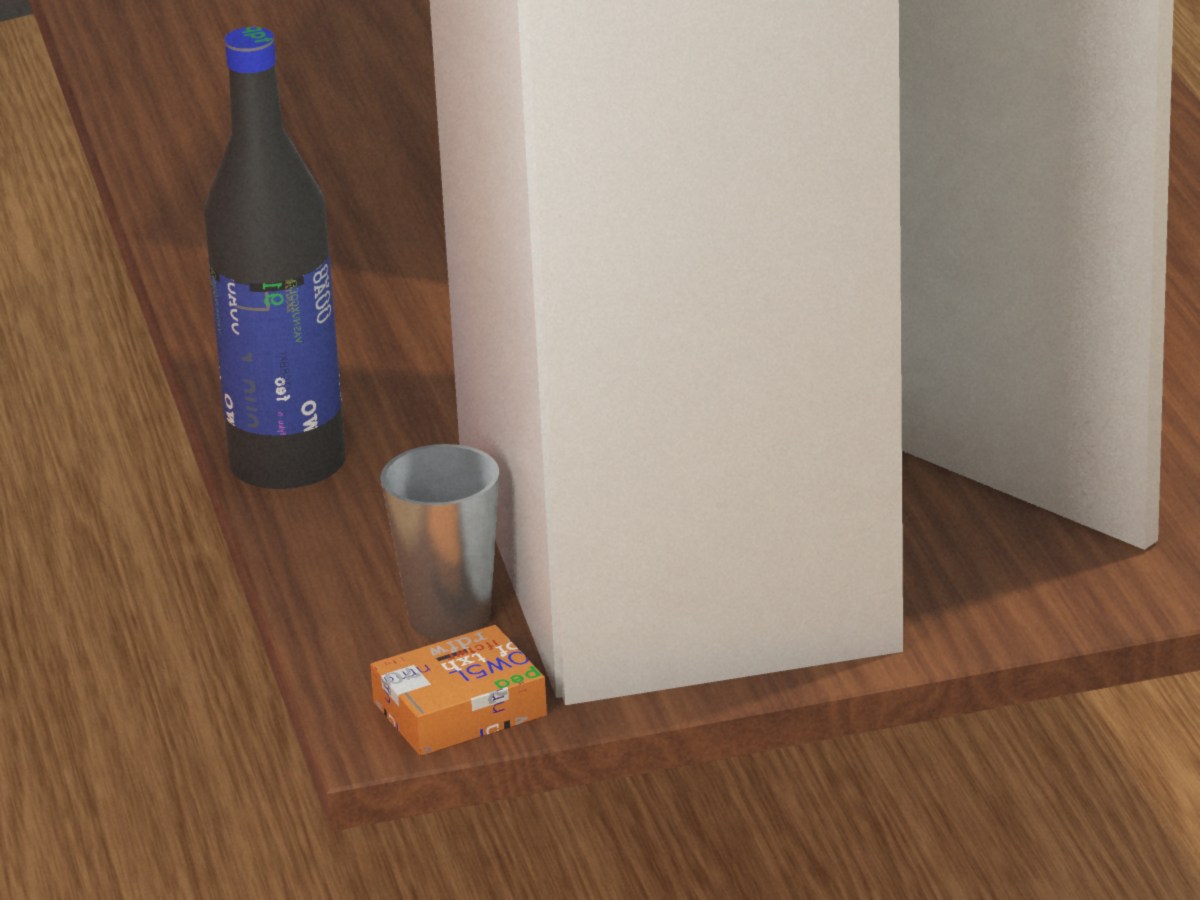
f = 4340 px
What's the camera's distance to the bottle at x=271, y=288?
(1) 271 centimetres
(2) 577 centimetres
1
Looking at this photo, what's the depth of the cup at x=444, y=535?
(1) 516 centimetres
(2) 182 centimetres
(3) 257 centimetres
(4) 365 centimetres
3
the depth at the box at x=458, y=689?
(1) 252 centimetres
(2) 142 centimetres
1
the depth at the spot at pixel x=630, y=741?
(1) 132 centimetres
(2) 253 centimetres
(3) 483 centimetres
2
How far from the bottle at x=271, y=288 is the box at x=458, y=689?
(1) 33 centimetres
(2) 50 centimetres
1
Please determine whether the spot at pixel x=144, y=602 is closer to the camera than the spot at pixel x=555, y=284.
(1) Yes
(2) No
2
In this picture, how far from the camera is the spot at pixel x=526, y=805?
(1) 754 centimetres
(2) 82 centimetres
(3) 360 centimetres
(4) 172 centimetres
3
